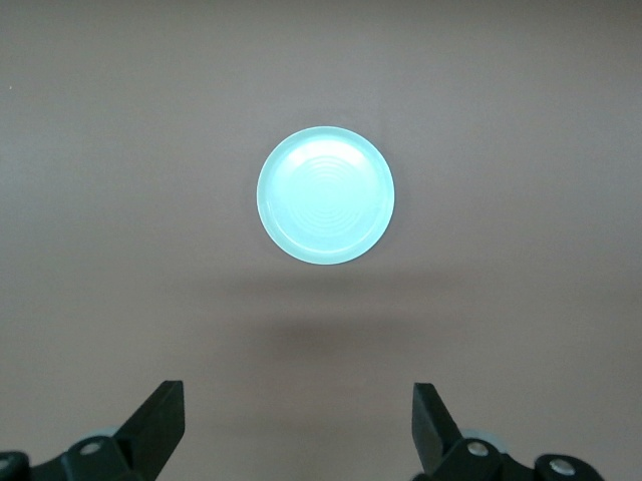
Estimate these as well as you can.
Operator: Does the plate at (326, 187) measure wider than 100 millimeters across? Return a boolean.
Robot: true
